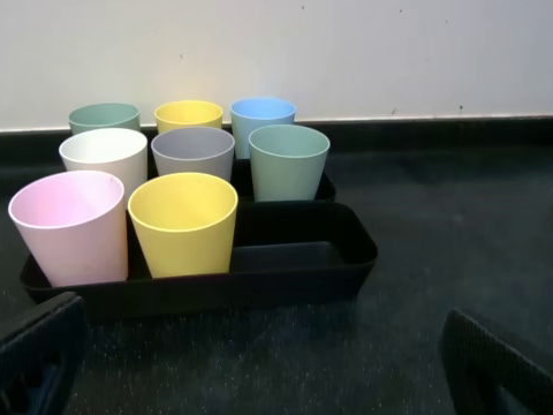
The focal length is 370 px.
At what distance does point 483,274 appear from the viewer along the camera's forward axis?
0.344 m

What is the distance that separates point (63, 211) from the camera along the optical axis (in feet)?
0.918

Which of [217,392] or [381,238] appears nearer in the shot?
[217,392]

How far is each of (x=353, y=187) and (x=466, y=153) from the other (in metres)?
0.240

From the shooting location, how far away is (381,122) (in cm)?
53.5

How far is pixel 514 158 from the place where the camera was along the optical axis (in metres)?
0.602

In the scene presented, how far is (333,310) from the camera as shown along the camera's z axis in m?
0.300

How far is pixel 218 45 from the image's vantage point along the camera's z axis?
1.448 feet

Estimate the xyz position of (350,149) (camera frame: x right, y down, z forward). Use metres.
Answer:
(0.104, -0.083, 0.544)

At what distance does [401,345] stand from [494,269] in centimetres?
13.9

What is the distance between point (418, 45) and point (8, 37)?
0.499 meters

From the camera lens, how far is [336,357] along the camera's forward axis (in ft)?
0.861

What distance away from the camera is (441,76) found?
526 mm

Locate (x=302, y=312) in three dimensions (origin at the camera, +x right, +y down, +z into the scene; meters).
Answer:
(0.020, 0.083, 0.295)

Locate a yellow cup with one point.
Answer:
(184, 223)

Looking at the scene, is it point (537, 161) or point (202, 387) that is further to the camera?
point (537, 161)

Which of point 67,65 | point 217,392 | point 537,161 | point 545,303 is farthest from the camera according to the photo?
point 537,161

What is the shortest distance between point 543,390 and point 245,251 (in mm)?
294

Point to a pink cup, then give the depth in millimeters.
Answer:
(72, 226), 225 millimeters
